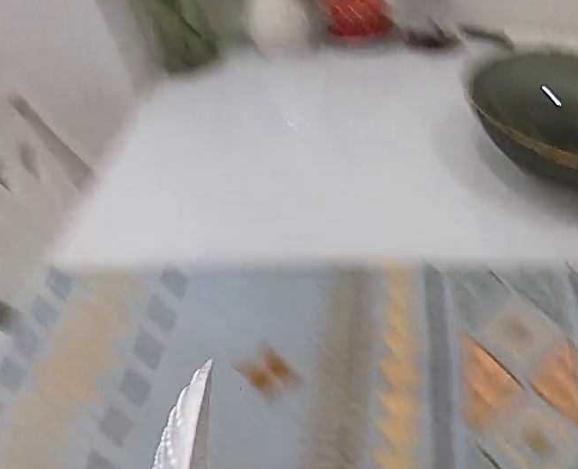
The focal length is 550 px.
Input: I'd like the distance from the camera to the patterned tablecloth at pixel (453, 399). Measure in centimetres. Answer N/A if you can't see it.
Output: The patterned tablecloth at pixel (453, 399) sits about 35.8 cm away.
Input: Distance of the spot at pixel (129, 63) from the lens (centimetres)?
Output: About 81.2 cm.
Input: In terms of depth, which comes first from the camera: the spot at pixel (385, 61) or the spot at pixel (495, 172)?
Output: That's the spot at pixel (495, 172).
